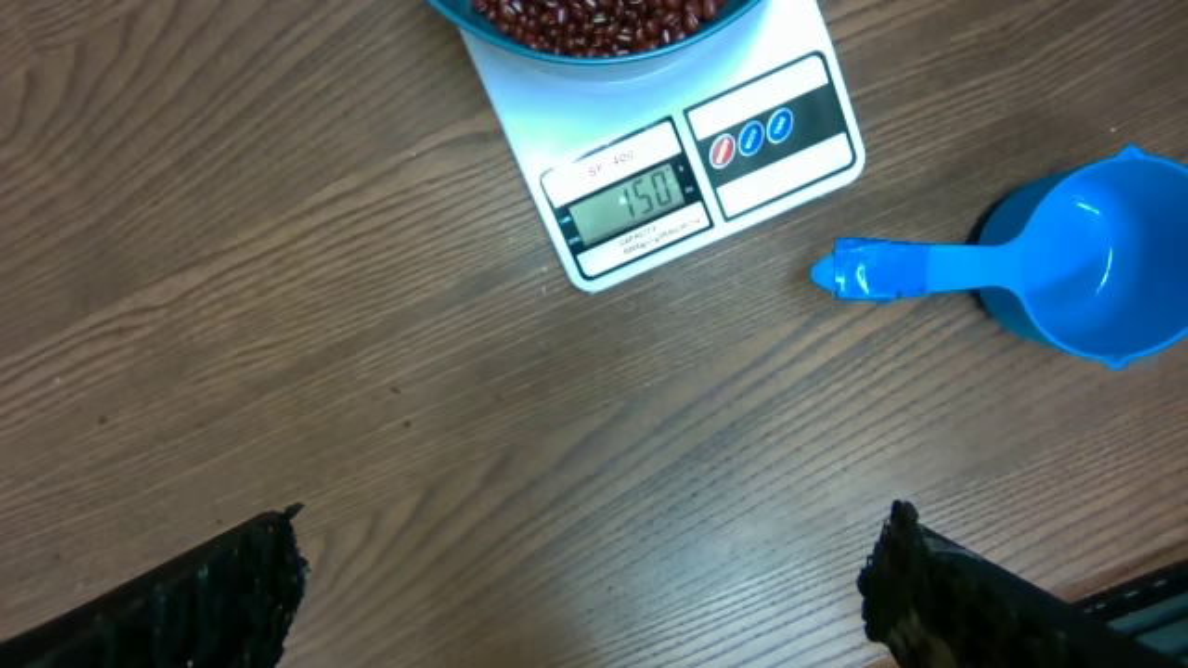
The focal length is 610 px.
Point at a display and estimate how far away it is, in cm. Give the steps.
Location: (645, 195)
Edge pixels: (577, 226), (678, 183)
Apparent size = √((678 - 577)² + (226 - 183)²) = 110 px
Physical size ≈ 5.2 cm
Depth = focal length × physical size / apparent size = 610 × 5.2 / 110 = 28.8 cm
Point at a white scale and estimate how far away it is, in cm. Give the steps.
Location: (678, 145)
Edge pixels: (521, 168), (828, 37)
Apparent size = √((828 - 521)² + (168 - 37)²) = 334 px
Physical size ≈ 15.3 cm
Depth = focal length × physical size / apparent size = 610 × 15.3 / 334 = 27.9 cm
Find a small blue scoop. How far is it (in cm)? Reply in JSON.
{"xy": [1073, 266], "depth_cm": 29.9}
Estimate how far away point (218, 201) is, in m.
0.312
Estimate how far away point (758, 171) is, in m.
0.285
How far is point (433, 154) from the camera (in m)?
0.305
